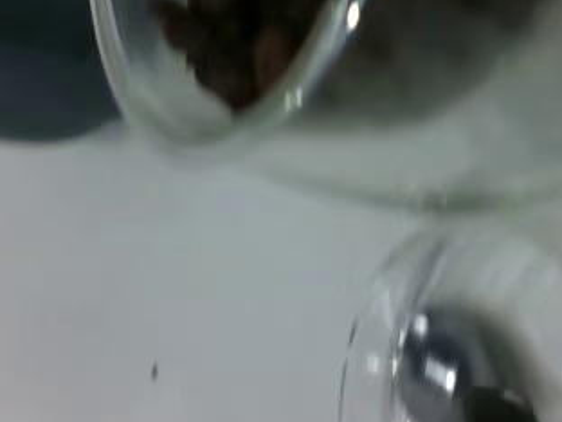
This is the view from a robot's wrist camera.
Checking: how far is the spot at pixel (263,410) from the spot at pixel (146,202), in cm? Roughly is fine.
9 cm
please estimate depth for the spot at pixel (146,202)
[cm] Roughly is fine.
35 cm
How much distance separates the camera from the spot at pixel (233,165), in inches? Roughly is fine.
12 in
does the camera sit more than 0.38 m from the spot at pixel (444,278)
no
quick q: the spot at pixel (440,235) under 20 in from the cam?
yes
